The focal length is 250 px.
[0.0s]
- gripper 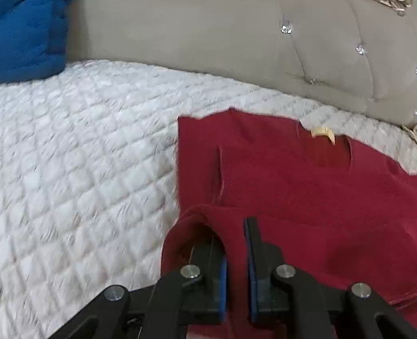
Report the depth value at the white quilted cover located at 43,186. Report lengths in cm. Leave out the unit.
24.8
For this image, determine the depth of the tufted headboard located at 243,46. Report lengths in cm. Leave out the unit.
41.1
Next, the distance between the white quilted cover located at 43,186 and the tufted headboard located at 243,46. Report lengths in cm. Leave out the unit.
39.8
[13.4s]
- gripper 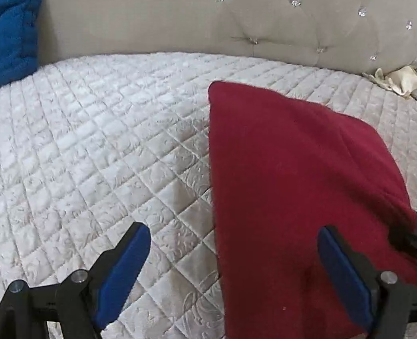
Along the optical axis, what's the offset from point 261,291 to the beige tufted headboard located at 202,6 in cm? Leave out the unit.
28.5
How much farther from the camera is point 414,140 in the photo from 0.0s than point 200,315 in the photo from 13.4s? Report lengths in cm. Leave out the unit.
27.3
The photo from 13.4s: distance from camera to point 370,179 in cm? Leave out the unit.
17.7
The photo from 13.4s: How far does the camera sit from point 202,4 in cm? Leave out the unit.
41.5
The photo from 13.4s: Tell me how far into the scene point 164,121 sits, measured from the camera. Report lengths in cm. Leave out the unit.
31.3
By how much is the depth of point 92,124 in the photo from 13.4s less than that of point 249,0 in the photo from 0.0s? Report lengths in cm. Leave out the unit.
4.8
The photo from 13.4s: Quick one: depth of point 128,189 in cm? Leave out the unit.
24.0
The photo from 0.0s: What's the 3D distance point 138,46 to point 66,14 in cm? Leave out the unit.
18.0
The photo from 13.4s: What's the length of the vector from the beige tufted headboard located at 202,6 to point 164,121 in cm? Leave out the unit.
28.9
